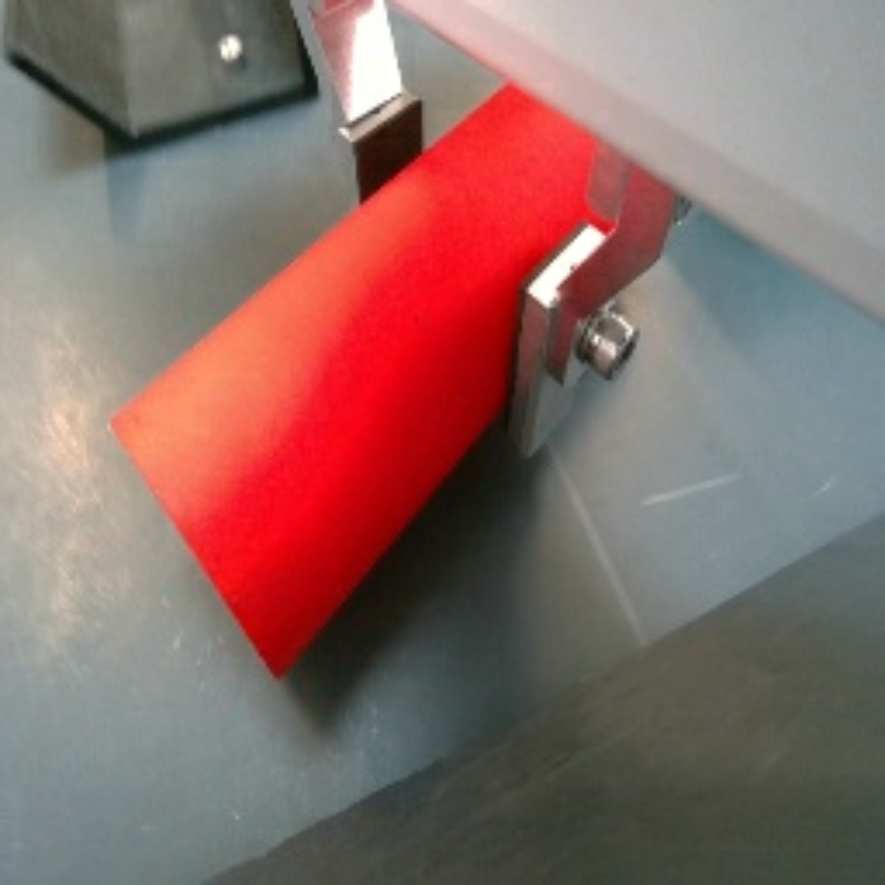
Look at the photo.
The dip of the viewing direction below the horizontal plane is 55 deg.
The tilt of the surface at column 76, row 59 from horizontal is 49 deg.
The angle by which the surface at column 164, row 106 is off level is 1 deg.
